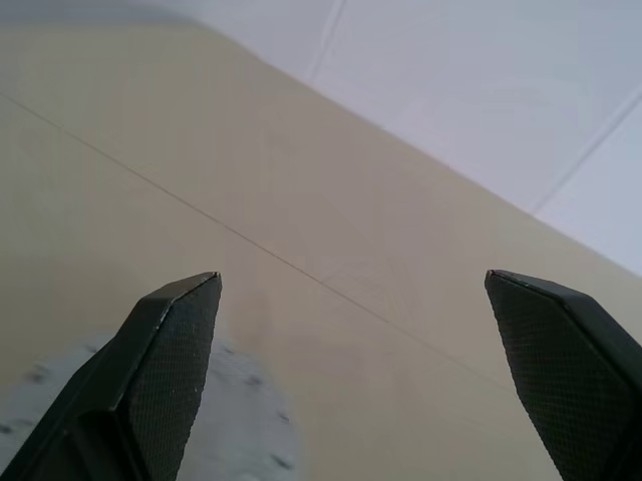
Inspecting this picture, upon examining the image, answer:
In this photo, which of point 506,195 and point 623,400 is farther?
point 506,195

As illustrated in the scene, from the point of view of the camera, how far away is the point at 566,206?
51.5 cm

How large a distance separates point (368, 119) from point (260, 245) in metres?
0.341

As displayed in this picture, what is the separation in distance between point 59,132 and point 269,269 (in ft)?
0.563

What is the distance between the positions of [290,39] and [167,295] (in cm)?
52.1

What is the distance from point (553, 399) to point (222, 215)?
0.753 ft

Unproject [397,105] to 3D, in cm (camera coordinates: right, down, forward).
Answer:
(10.1, -17.9, 51.8)

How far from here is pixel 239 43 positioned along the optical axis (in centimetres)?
54.5

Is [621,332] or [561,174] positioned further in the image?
[561,174]

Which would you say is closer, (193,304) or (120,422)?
(120,422)

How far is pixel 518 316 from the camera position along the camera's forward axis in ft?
0.283

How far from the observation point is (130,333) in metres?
0.067

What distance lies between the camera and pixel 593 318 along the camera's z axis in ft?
0.228

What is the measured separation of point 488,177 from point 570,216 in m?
0.120

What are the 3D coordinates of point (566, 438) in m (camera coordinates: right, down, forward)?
(0.043, 0.035, 0.069)

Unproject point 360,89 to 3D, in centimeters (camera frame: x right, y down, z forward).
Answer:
(5.2, -20.1, 52.2)

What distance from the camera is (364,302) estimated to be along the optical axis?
26.1 cm

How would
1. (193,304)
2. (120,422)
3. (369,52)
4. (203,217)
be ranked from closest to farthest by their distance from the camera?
1. (120,422)
2. (193,304)
3. (203,217)
4. (369,52)

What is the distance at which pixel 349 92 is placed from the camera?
1.733 ft

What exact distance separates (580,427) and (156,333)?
0.241 feet

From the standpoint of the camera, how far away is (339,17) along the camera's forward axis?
48.6 centimetres

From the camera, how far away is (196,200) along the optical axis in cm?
26.8

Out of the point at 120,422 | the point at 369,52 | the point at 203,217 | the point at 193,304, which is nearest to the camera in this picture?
the point at 120,422
